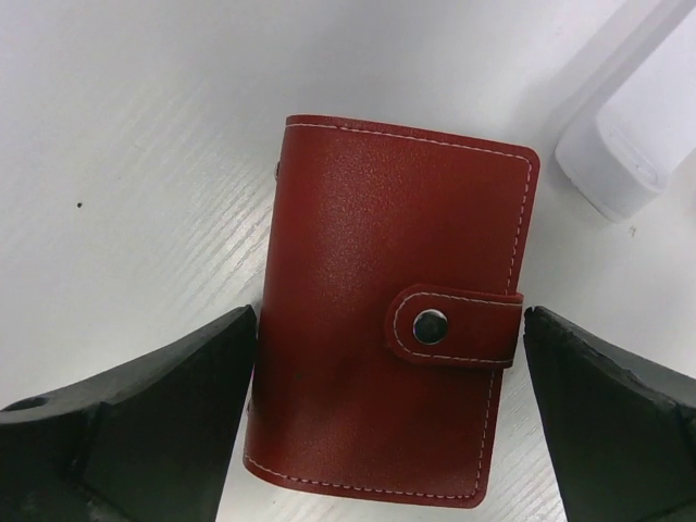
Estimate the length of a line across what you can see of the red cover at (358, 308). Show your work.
True size: about 7.0 cm
Edge pixels: (264, 297), (518, 328)
Size in the image = sqrt((518 - 264)^2 + (328 - 297)^2) = 256 px
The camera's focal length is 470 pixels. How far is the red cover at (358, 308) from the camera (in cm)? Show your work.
Depth = focal length * true size / size in the image = 470 * 7.0 / 256 = 12.9 cm
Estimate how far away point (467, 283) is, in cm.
12.6
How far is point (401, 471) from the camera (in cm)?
13.0
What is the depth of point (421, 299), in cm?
12.3
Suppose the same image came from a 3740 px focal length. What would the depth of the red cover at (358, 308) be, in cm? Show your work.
Depth = focal length * true size / size in the image = 3740 * 7.0 / 256 = 102.3 cm
